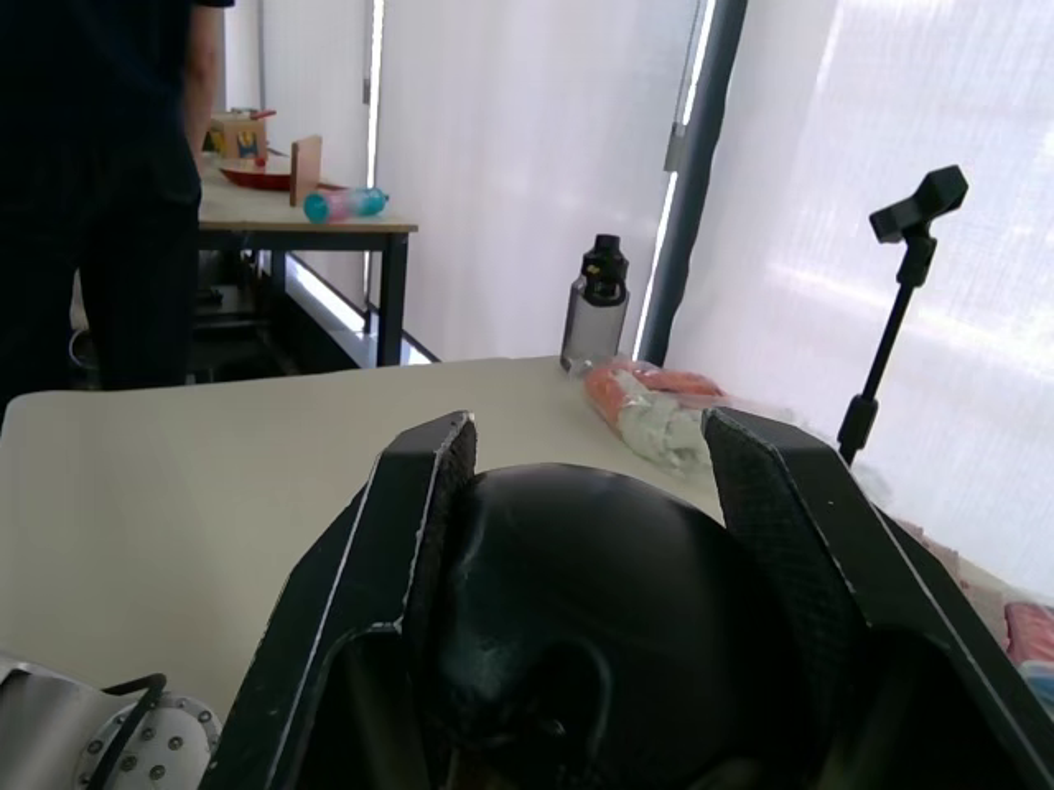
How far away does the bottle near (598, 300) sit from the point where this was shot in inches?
37.1
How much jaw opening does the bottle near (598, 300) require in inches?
3.4
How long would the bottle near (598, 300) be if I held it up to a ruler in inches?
7.3
